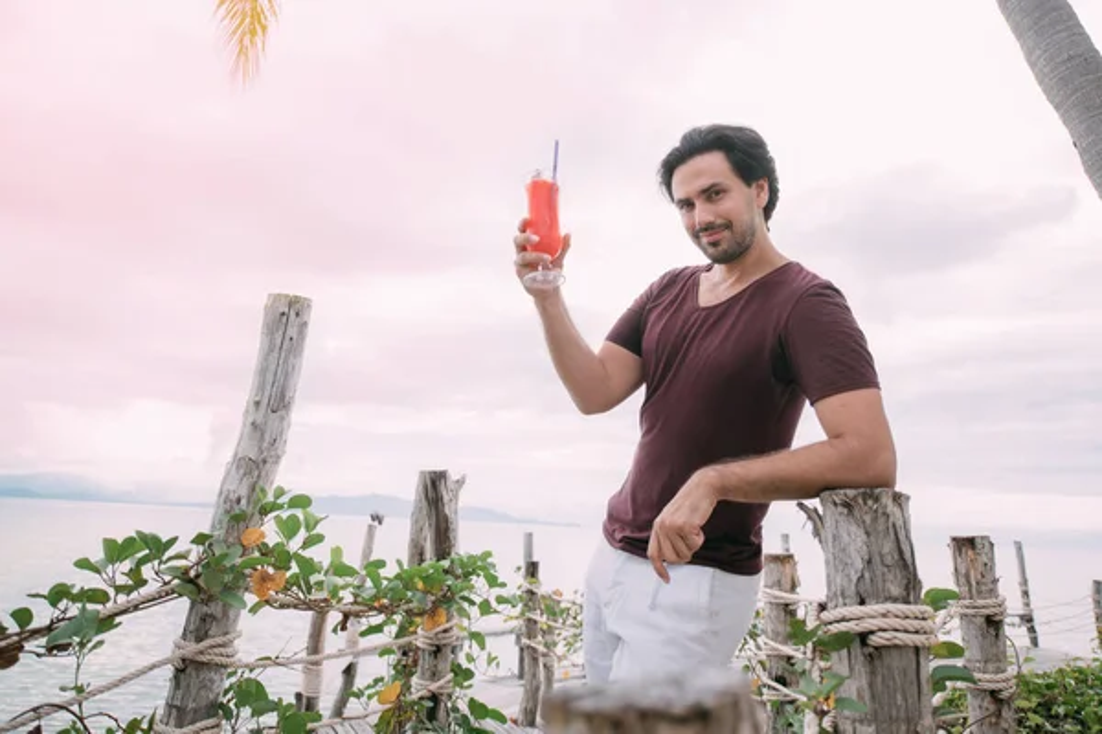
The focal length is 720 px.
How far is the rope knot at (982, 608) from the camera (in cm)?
295.1
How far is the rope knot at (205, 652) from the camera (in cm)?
249.2
